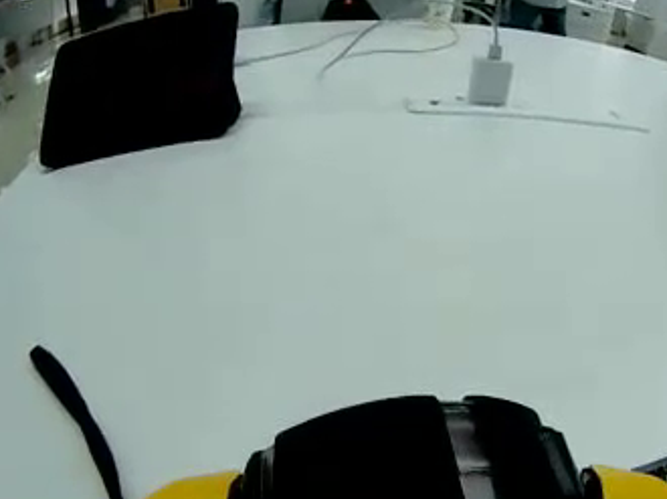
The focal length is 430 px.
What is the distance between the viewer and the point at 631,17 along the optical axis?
398.1 cm

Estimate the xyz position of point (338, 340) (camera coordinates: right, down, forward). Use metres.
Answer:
(0.002, 0.044, 0.205)

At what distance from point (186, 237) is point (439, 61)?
48.6cm

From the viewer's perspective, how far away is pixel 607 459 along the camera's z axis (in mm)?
136

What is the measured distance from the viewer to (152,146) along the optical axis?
0.400 meters

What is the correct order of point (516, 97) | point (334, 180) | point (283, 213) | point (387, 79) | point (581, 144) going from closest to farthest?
point (283, 213) < point (334, 180) < point (581, 144) < point (516, 97) < point (387, 79)

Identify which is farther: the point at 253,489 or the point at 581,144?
the point at 581,144

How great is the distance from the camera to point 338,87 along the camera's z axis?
0.494 meters

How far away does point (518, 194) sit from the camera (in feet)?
0.961

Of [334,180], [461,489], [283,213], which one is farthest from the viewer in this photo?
[334,180]

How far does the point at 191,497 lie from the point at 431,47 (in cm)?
73.4

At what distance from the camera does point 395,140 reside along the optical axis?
1.208ft

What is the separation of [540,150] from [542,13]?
2.736 metres

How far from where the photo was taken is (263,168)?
344 mm

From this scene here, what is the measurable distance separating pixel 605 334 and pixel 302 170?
0.809ft

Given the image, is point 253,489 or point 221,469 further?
point 221,469

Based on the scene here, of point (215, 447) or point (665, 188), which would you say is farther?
point (665, 188)

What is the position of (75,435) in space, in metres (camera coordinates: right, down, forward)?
(-0.132, 0.084, 0.167)

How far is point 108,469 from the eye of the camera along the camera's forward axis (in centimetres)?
15.0

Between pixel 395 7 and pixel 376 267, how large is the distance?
3.133 feet

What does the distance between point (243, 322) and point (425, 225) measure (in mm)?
129

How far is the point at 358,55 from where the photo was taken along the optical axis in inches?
24.65

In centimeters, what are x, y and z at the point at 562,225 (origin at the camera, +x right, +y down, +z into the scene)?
(15.5, -1.9, 26.2)
